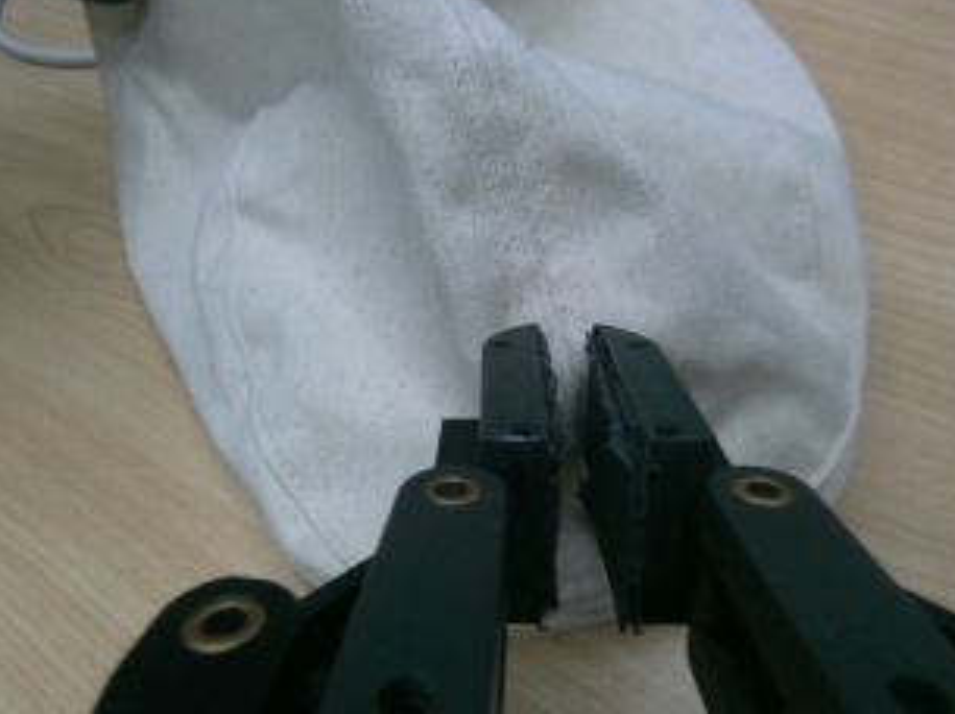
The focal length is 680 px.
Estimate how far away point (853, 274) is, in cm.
15.5
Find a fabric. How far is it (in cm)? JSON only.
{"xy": [449, 151], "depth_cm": 11.6}
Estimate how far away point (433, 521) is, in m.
0.066
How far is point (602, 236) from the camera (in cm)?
12.1
